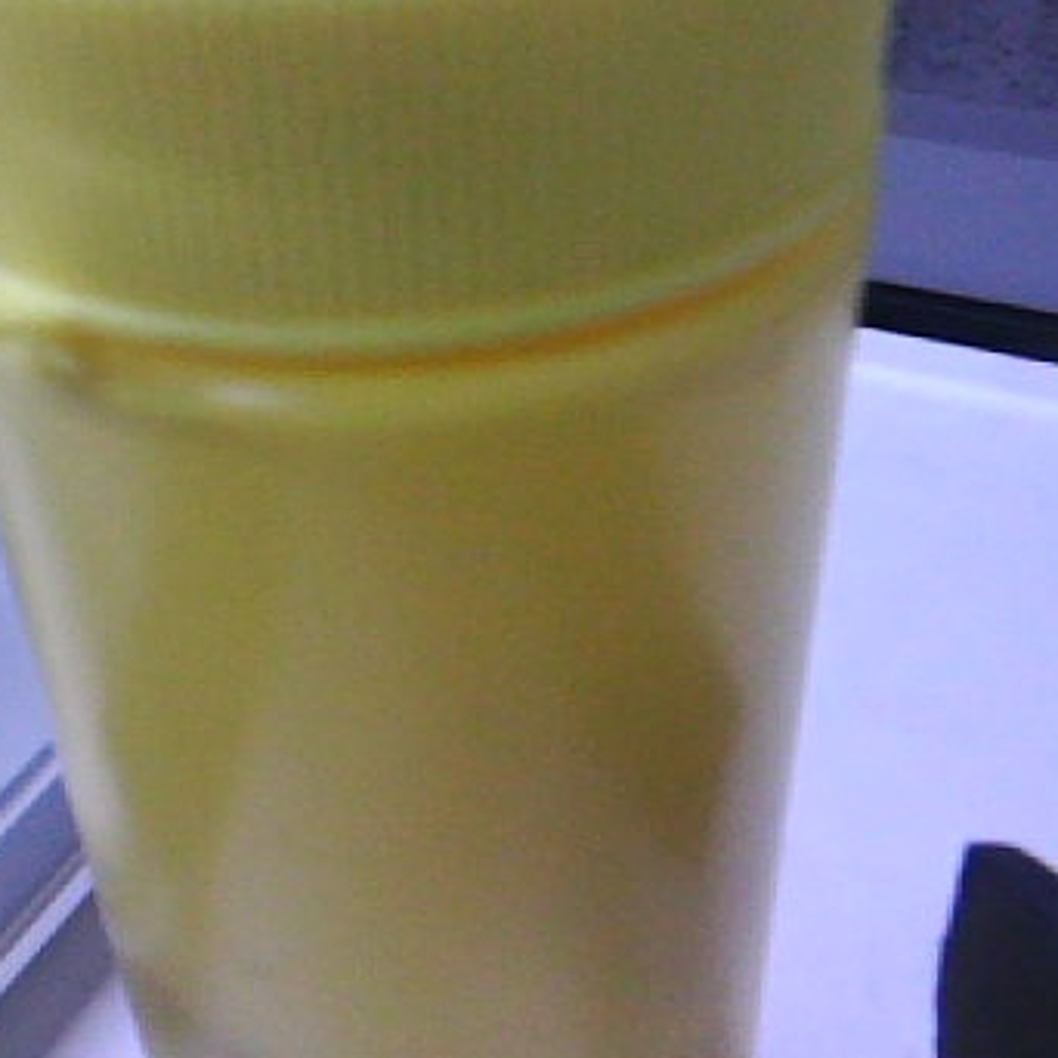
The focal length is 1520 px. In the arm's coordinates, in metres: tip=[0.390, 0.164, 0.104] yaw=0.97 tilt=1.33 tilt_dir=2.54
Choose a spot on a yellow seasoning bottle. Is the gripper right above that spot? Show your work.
Yellow seasoning bottle: pixel (434, 168)
Where the gripper would land: (480, 966)
Gap right in the image: about 0.001 m
Gap up in the image: about -0.003 m
Image right, in the arm's axes = (cos(yaw), sin(yaw)) = (cos(0.97), sin(0.97)) = (0.565, 0.825)
Image up, in the arm's axes = (-sin(yaw), cos(yaw)) = (-0.825, 0.565)
Move = gap right * image right + gap up * image up = 0.001 * (0.565, 0.825) + (-0.003) * (-0.825, 0.565) = (0.003, -0.001) m
New position = tip + move = (0.390, 0.164) + (0.003, -0.001) = (0.393, 0.163) m
Length of the move = sqrt(0.003^2 + (-0.001)^2) = 0.003 m
Lined up (within 0.02 m)? 0.003 < 0.02, so yes
